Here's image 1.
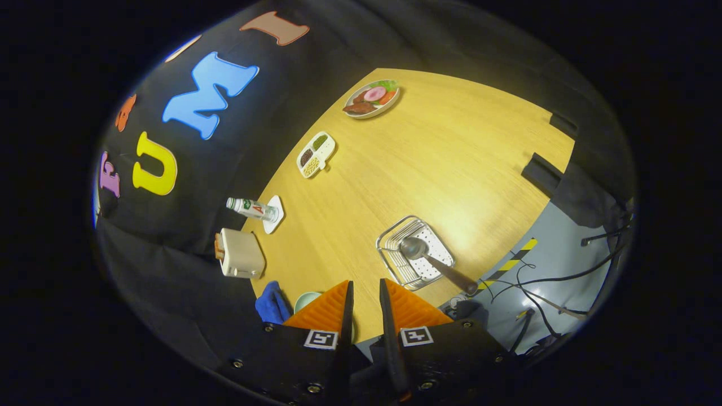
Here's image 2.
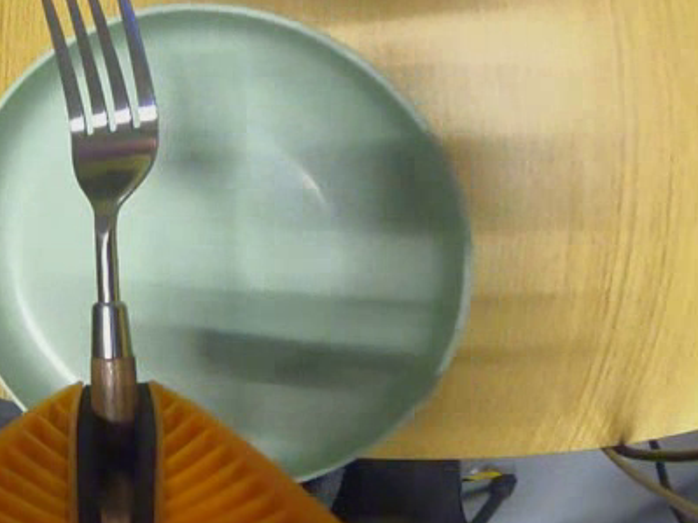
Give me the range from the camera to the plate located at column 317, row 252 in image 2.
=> 0.207 meters.
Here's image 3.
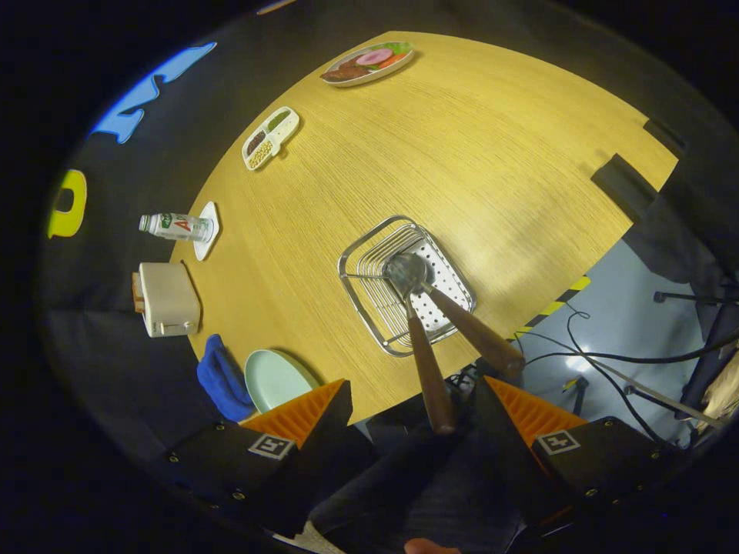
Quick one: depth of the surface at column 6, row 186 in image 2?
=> 0.200 meters.
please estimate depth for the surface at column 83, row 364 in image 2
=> 0.224 meters.
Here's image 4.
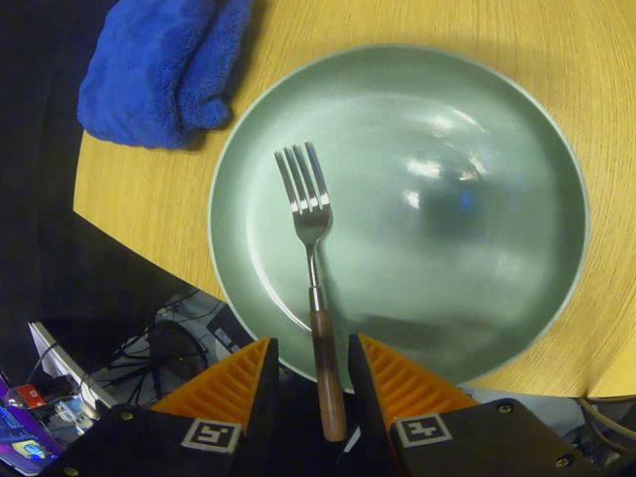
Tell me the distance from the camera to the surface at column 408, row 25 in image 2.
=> 0.191 meters.
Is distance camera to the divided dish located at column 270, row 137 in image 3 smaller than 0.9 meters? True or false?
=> True.
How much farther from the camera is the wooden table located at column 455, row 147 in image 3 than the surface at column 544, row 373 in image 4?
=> 0.103 meters.
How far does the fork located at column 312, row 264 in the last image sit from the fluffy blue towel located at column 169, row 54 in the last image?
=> 0.174 meters.
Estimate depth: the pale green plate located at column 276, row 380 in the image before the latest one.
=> 0.372 meters.
